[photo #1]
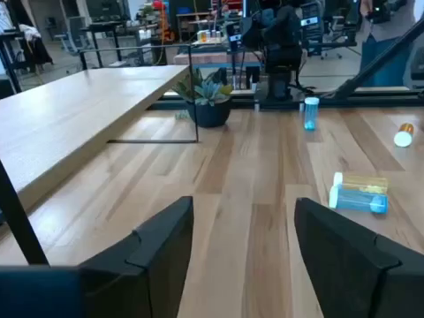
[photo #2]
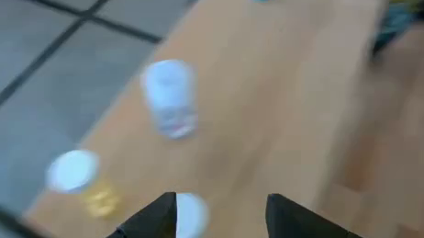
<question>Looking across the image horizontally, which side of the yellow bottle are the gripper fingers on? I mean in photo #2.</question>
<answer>right</answer>
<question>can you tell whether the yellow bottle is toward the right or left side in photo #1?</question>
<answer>right</answer>
